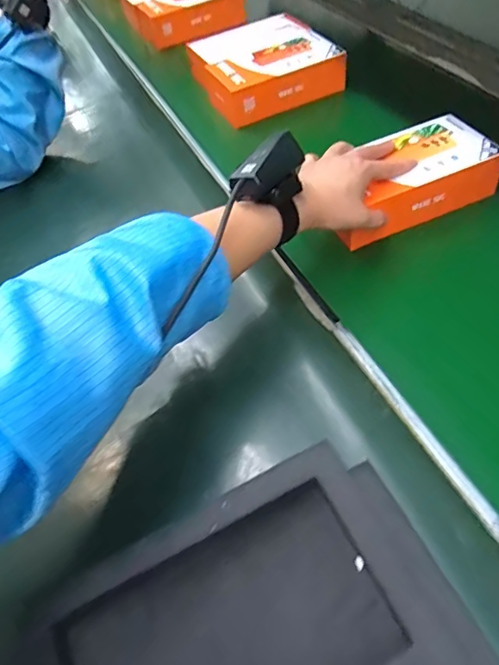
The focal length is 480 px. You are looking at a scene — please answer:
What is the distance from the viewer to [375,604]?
28.3cm

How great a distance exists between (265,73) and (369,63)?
31.12 inches

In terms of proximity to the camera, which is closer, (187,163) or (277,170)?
(277,170)

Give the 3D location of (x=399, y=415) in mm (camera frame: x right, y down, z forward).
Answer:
(123, 68, 397)

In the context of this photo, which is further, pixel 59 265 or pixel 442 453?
pixel 442 453

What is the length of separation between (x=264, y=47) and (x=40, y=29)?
31.9 cm

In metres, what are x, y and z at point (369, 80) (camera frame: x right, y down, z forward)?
(0.327, -0.689, 1.310)

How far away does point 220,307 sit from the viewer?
15.51 inches

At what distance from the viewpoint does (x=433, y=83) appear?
1167 millimetres

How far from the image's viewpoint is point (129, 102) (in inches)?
30.63

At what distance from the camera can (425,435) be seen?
1.286ft

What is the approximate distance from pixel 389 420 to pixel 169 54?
2.754 feet

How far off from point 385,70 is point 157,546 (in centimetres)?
132.9

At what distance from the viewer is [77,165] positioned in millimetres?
692

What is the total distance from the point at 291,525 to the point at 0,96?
2.070ft

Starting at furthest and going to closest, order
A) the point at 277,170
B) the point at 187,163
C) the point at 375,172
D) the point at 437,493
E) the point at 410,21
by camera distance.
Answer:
the point at 410,21 → the point at 187,163 → the point at 375,172 → the point at 277,170 → the point at 437,493

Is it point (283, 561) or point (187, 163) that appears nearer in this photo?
point (283, 561)

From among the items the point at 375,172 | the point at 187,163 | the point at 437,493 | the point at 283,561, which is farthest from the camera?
the point at 187,163

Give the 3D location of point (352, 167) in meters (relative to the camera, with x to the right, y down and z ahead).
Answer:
(0.099, -0.160, 0.466)

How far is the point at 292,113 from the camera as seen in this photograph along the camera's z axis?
72.7cm

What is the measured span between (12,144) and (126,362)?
0.496 m

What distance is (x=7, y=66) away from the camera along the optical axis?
0.625m

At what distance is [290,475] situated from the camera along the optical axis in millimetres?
316
